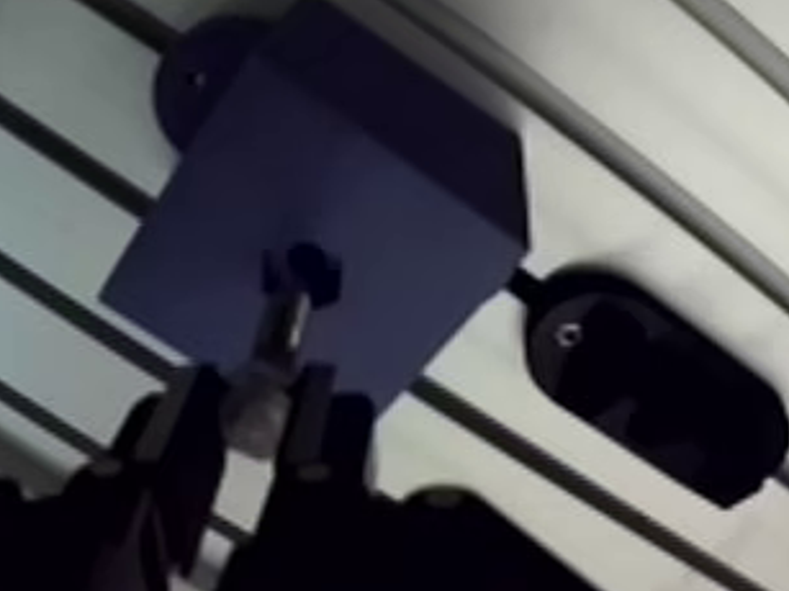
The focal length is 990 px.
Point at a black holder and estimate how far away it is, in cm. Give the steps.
Pixel: (648, 379)
Endpoints: (605, 433), (686, 320)
Apparent size = sqrt((686 - 605)^2 + (433 - 320)^2) = 139 px
Physical size: about 4.5 cm
Depth = focal length * physical size / apparent size = 990 * 4.5 / 139 = 32.1 cm
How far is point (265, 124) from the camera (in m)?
0.206
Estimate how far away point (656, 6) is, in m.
0.256
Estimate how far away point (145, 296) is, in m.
0.228
